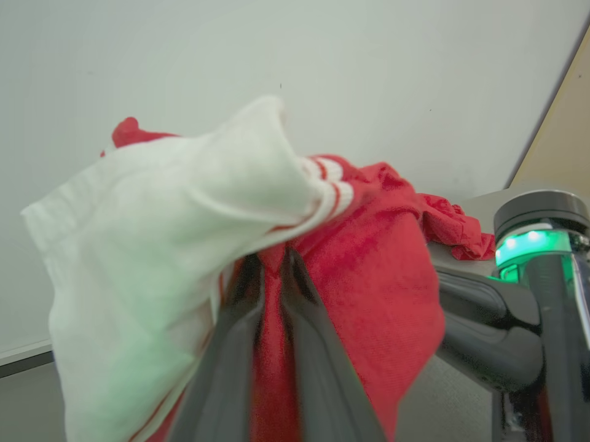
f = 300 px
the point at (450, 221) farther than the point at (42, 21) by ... 18 cm
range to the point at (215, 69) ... 56 cm
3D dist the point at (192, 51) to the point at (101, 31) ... 15 cm
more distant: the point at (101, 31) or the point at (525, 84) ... the point at (525, 84)
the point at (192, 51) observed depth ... 53 cm
